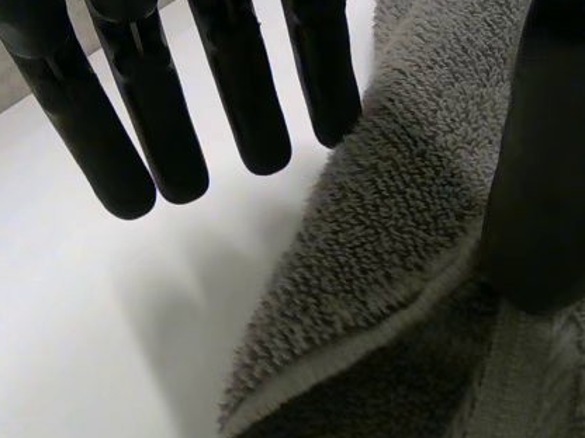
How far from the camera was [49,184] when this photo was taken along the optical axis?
0.333m

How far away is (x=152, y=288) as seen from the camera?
0.203 metres

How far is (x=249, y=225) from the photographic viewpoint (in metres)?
0.206

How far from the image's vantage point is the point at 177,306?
0.617ft

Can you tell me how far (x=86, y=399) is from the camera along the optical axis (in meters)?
0.172

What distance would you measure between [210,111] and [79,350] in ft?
0.510

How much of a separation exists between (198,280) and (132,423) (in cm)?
5.5

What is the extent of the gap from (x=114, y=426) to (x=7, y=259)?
15.8cm

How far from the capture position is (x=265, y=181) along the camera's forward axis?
0.739 feet

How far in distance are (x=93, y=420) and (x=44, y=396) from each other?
0.097 ft

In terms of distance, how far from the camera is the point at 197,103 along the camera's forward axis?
0.323 metres

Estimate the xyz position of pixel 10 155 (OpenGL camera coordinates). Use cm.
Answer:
(-21.6, 4.9, -42.8)

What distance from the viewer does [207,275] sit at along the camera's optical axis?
0.194 metres

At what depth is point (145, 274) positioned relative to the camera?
21.2 centimetres

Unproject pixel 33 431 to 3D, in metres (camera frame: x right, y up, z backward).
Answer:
(-0.082, -0.067, -0.171)

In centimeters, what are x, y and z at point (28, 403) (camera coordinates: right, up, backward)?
(-8.9, -6.2, -18.3)
